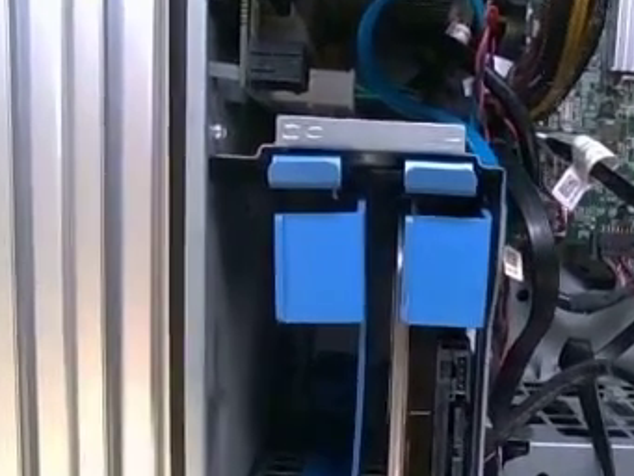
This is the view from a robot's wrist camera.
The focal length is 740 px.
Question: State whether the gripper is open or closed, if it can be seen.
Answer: No gripper is visible

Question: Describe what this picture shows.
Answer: The inside of a computer case, with a metal drive cage holding blue plastic tabs, ridged silver metal on the left, and cables over a green circuit board on the right.

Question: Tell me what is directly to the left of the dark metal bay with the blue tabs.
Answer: Ridged silver metal panels

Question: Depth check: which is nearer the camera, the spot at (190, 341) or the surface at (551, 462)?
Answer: The spot at (190, 341).

